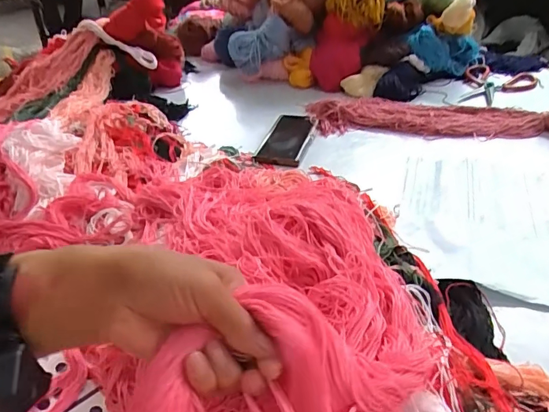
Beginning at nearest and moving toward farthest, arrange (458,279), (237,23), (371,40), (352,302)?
(352,302) → (458,279) → (371,40) → (237,23)

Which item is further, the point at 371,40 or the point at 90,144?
the point at 371,40

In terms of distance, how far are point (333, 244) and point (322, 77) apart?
2.035 feet

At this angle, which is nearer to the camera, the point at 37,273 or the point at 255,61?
the point at 37,273

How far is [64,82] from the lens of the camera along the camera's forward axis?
3.037 ft

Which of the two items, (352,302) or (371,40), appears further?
(371,40)

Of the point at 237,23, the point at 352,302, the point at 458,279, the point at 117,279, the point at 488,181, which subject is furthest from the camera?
the point at 237,23

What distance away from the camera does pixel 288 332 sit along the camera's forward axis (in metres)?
0.280

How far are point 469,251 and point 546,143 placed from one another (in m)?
0.369

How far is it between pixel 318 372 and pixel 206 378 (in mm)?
68

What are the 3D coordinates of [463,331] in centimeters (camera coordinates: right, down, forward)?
(16.6, 11.0, 40.1)

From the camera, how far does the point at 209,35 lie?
117.7 centimetres

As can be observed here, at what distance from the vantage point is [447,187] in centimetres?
60.5

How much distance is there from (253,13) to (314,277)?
2.873ft

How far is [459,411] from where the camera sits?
0.317m

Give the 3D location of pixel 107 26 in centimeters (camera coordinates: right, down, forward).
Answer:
(-35.4, -38.1, 96.9)

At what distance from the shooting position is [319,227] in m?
0.403

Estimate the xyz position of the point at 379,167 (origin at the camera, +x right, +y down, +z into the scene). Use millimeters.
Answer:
(156, -57, 674)

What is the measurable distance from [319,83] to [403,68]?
0.560ft

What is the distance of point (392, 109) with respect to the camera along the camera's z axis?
2.668 ft

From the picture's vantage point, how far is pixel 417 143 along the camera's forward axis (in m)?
0.742

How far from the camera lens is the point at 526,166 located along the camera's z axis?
2.183 feet

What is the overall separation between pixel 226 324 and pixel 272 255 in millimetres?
96
